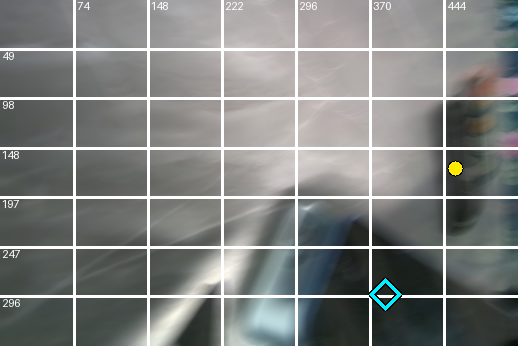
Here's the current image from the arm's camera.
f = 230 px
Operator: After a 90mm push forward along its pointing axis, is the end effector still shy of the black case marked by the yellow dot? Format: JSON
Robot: {"estimate": true}
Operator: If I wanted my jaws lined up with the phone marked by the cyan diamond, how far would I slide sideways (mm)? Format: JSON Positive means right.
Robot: {"right_mm": 65}
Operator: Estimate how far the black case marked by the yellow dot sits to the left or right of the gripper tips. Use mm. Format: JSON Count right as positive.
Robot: {"right_mm": 223}
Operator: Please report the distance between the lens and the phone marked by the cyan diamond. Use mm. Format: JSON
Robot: {"estimate_mm": 131}
